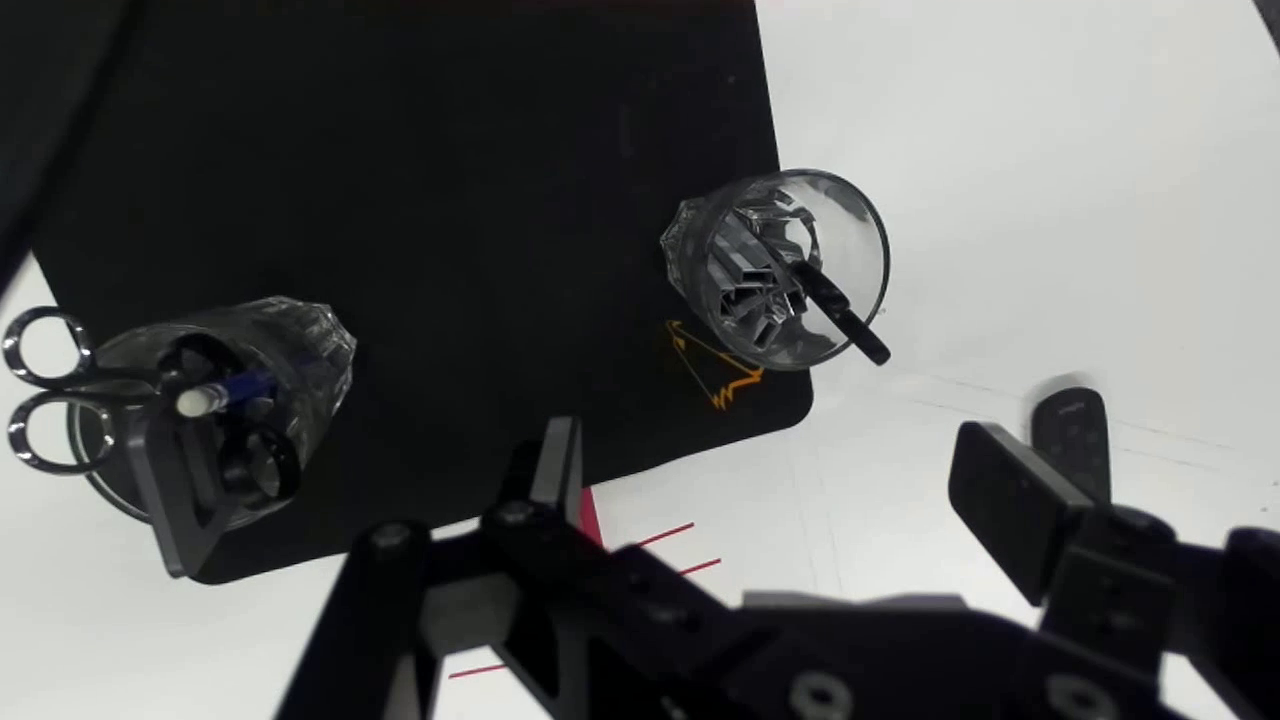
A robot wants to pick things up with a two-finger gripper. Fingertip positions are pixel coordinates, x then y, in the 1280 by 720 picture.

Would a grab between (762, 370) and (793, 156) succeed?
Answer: Yes

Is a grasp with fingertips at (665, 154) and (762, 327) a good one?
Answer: No

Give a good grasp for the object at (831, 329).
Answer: [[747, 368], [832, 167]]

